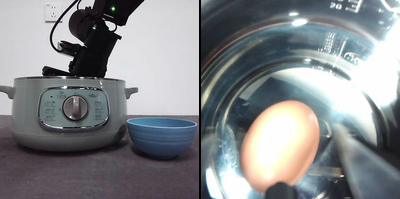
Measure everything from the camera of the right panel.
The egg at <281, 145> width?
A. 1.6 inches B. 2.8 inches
A. 1.6 inches
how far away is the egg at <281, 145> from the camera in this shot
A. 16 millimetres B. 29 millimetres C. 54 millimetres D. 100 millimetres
D. 100 millimetres
